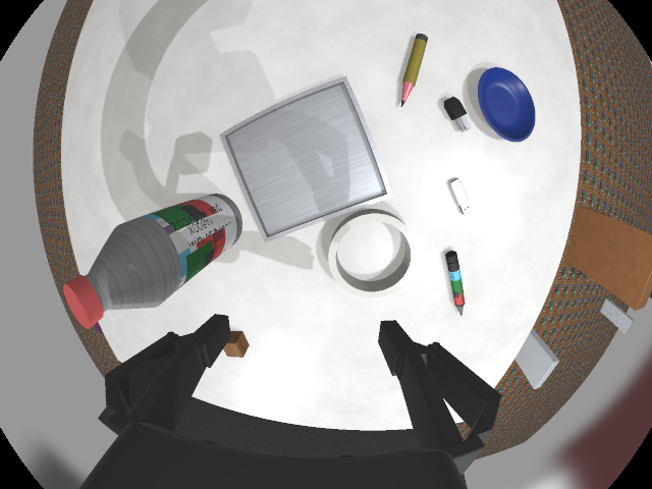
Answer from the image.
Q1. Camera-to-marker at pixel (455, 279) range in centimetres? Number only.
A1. 23.7

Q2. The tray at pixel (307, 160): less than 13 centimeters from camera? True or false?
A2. false

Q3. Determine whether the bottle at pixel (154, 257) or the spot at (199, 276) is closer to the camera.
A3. bottle at pixel (154, 257)

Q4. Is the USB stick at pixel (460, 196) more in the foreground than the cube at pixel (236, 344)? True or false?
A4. true

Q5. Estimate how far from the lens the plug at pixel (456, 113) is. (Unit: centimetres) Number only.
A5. 17.9

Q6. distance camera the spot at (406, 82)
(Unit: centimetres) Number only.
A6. 17.7

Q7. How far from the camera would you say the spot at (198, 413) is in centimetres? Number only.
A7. 44.4

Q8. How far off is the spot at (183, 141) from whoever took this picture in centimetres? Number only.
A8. 22.4

